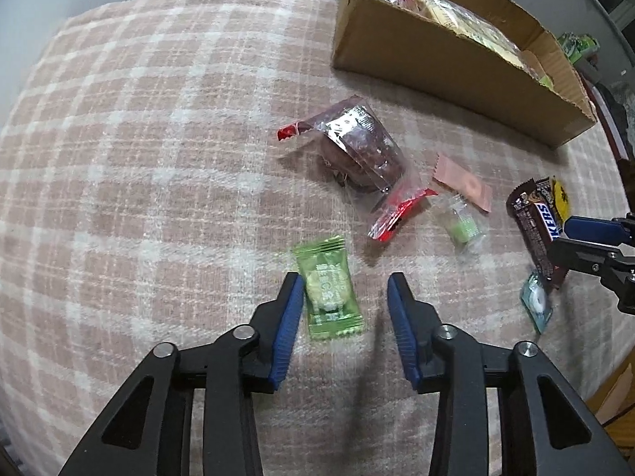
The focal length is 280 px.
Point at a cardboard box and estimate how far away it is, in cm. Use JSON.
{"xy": [381, 41], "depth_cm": 14.6}
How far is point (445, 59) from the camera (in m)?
0.151
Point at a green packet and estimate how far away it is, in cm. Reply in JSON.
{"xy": [332, 308], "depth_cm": 12.4}
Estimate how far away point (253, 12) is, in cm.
17.4
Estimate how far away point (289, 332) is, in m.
0.088
